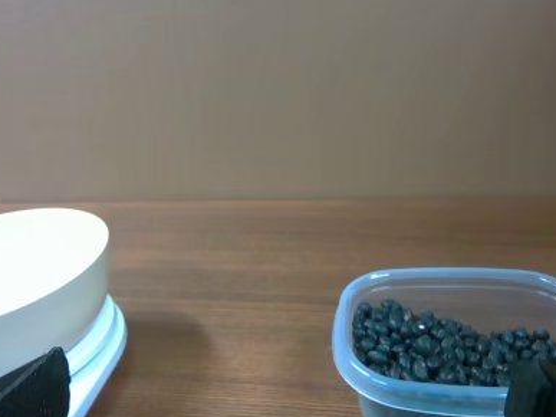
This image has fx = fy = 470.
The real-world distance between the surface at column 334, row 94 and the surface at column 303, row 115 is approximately 47 millimetres.
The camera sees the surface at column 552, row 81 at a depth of 522 millimetres.
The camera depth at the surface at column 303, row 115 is 591 millimetres.
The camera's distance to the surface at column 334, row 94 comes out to 573 millimetres.
